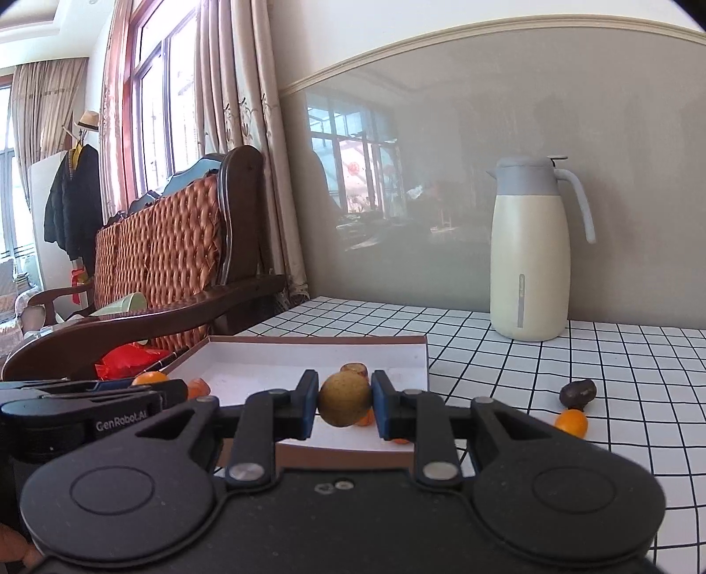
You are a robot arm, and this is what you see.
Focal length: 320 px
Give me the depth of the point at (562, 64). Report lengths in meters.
About 0.362 meters.

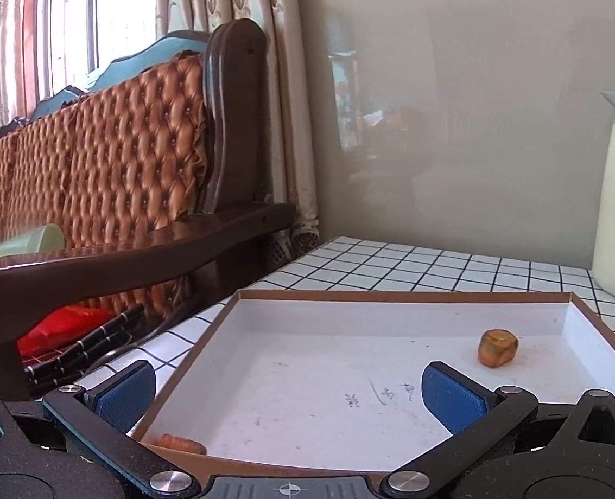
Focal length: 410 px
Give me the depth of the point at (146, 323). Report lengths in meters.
About 0.631 meters.

